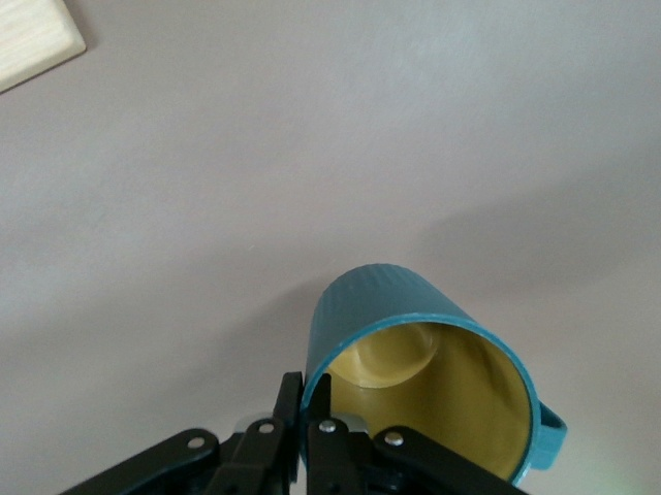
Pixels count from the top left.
Along the camera's viewing axis, the surface at (210, 121) is 31.1cm out.
In this image, the depth of the surface at (373, 321) is roughly 12.8cm.
From the viewpoint of this photo, the surface at (575, 380) is 36.0cm away.
